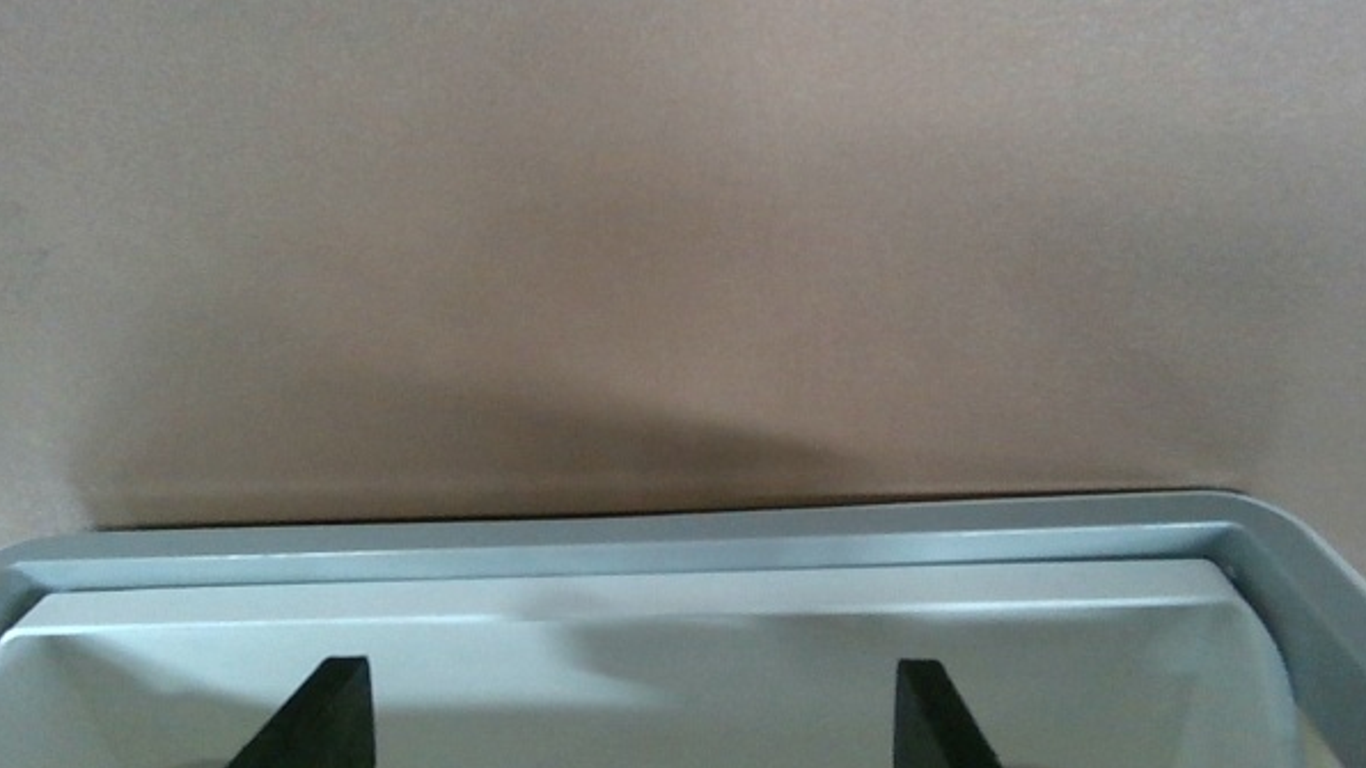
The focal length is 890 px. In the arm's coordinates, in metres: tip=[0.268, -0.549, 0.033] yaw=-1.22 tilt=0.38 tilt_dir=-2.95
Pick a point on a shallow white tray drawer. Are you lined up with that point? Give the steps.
Shallow white tray drawer: pixel (636, 542)
Where the gripper would land: (644, 644)
Offset right in the image ≈ -0.003 m
Offset up in the image ≈ 0.016 m
Image right, in the arm's axes = (cos(yaw), sin(yaw)) = (cos(-1.22), sin(-1.22)) = (0.344, -0.939)
Image up, in the arm's axes = (-sin(yaw), cos(yaw)) = (0.939, 0.344)
Move = offset right · image right + offset up · image up = -0.003 · (0.344, -0.939) + 0.016 · (0.939, 0.344) = (0.014, 0.008) m
Goal = tip + move = (0.268, -0.549) + (0.014, 0.008) = (0.282, -0.541) m
Length of the move = √(0.014² + 0.008²) = 0.016 m
Lined up (within 0.02 m)? 0.016 < 0.02, so yes
